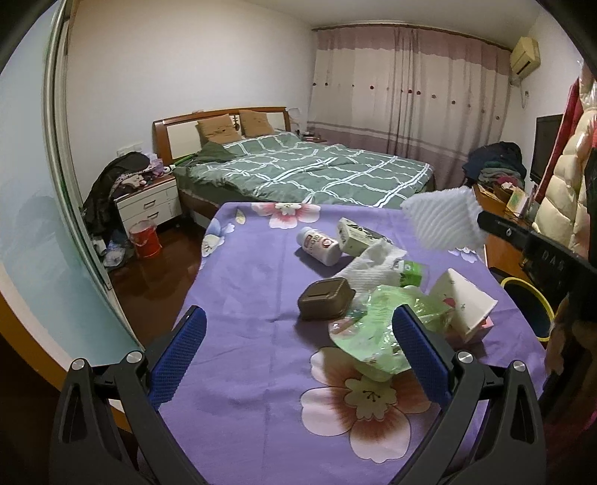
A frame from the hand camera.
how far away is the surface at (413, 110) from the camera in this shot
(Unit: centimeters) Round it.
roughly 241 cm
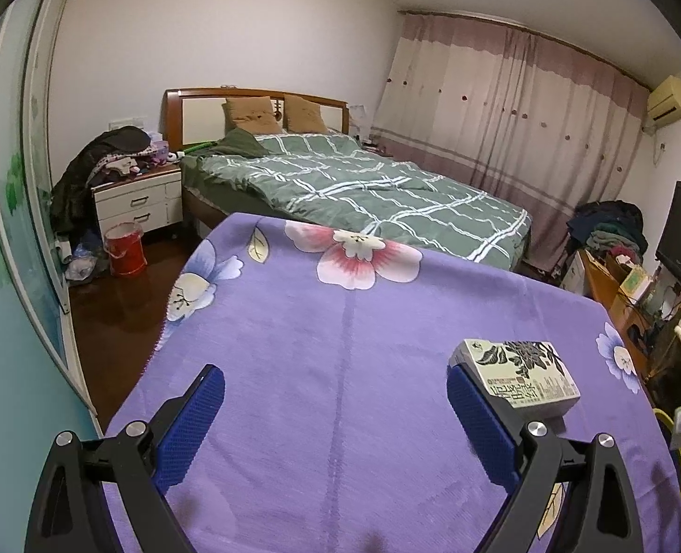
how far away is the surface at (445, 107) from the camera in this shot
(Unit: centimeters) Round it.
roughly 265 cm
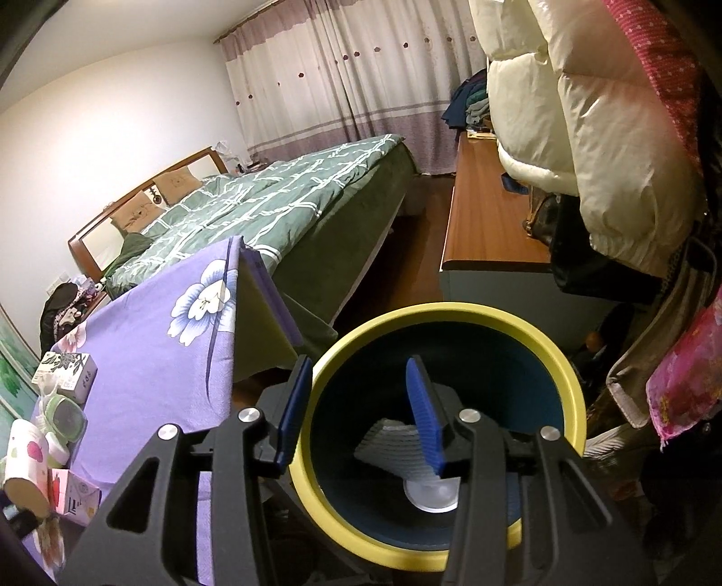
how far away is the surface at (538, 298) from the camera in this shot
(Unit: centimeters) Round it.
roughly 47 cm
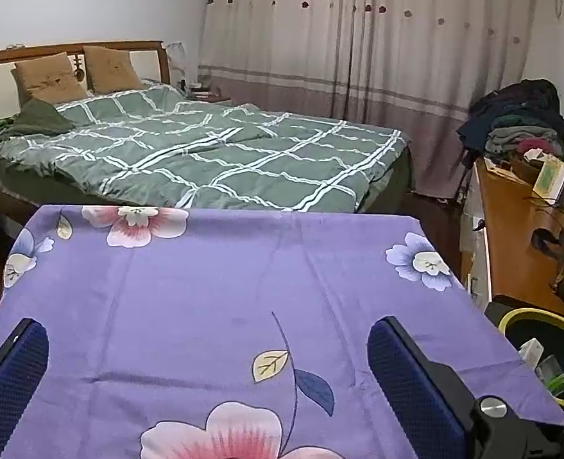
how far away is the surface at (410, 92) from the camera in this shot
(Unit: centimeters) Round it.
roughly 296 cm
